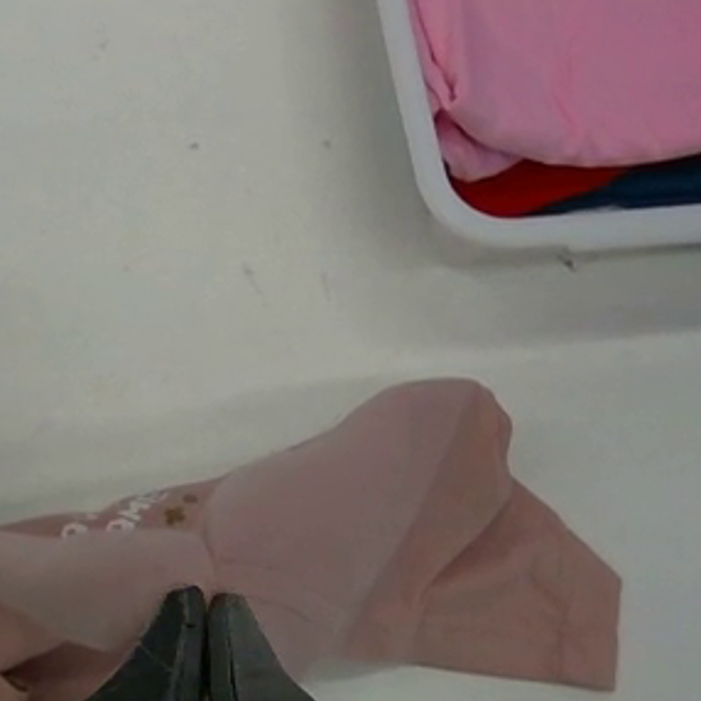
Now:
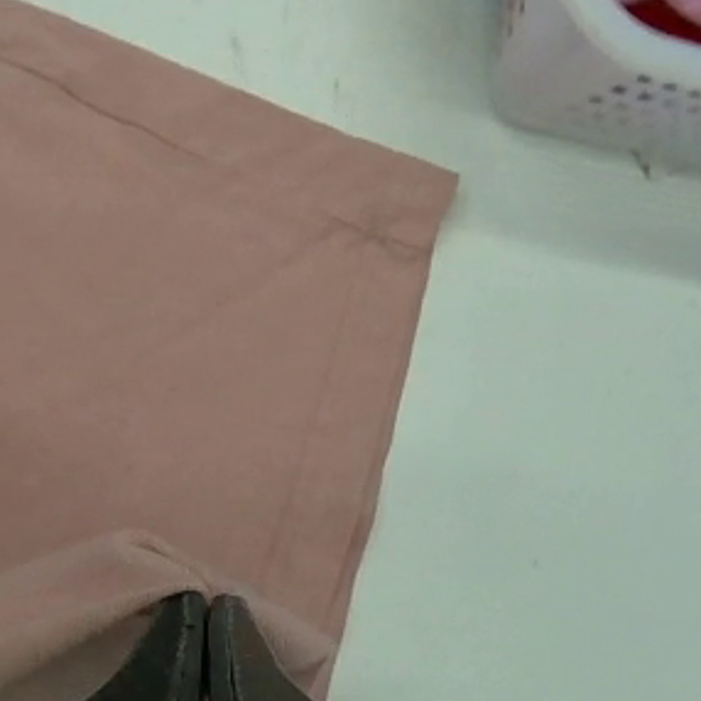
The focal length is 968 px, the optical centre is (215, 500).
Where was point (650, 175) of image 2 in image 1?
[574, 267]
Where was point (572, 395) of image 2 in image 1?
[550, 447]
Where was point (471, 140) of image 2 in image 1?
[429, 285]
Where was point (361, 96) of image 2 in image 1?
[342, 279]
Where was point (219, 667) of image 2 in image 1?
on the gripper
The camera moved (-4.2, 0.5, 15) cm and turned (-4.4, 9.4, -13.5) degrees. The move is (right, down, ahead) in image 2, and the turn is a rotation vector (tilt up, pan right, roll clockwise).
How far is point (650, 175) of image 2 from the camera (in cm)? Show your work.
In image 1: (574, 267)
Lens distortion: small
Corrected for the turn = (574, 267) rotated by (4.4, -9.4, 13.5) degrees = (459, 271)
Shift in x = 459 - 650 = -191 px
Pixels from centre = 459 - 215 = 244 px
Depth = (focal length × move right - pixels from centre × move ahead) / shift = (968 × (-4.2) - 244 × 15) / (-191) = (-4065.6 - 3660) / (-191) = -7725.6 / (-191) = 40.4 cm
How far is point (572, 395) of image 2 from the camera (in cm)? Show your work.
In image 1: (550, 447)
Lens distortion: small
Corrected for the turn = (550, 447) rotated by (4.4, -9.4, 13.5) degrees = (394, 435)
Shift in x = 394 - 572 = -178 px
Pixels from centre = 394 - 215 = 179 px
Depth = (focal length × move right - pixels from centre × move ahead) / shift = (968 × (-4.2) - 179 × 15) / (-178) = (-4065.6 - 2685) / (-178) = -6750.6 / (-178) = 37.9 cm
